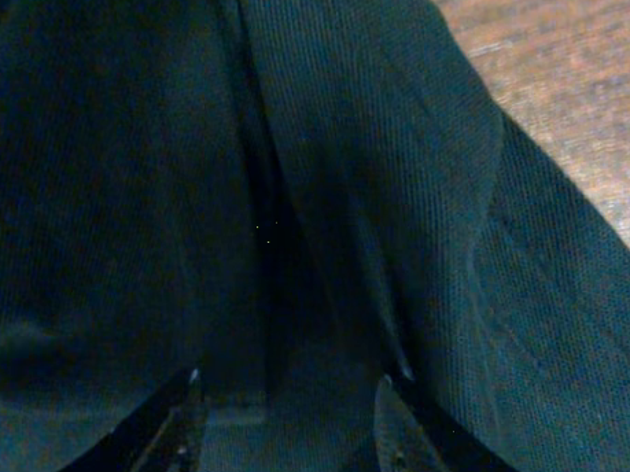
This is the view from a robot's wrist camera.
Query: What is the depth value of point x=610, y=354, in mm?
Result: Somewhere near 98 mm.
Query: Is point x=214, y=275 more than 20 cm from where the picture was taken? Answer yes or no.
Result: No
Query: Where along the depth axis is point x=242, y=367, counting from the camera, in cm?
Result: I'd estimate 11 cm.
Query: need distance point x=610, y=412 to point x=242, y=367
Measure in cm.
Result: Roughly 8 cm.
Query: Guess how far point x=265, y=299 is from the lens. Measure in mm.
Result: Roughly 103 mm from the viewpoint.
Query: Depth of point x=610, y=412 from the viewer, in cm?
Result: I'd estimate 10 cm.
